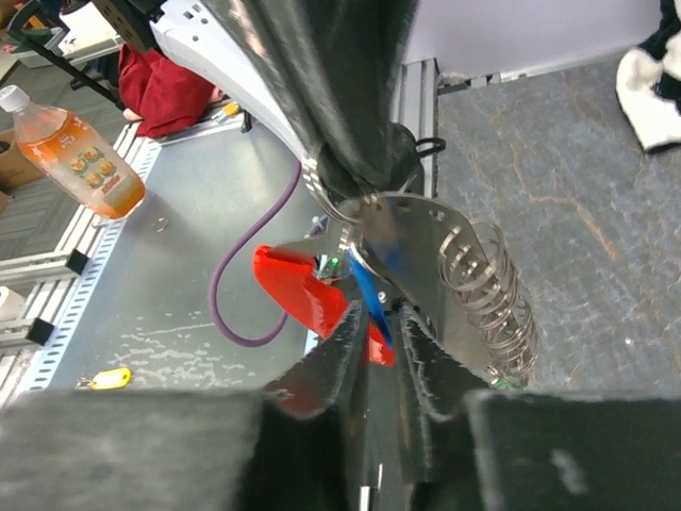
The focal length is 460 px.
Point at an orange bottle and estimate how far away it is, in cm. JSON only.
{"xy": [60, 143], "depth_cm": 57.3}
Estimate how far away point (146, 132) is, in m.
0.782
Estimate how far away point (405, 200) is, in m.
0.122
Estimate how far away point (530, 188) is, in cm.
48.8
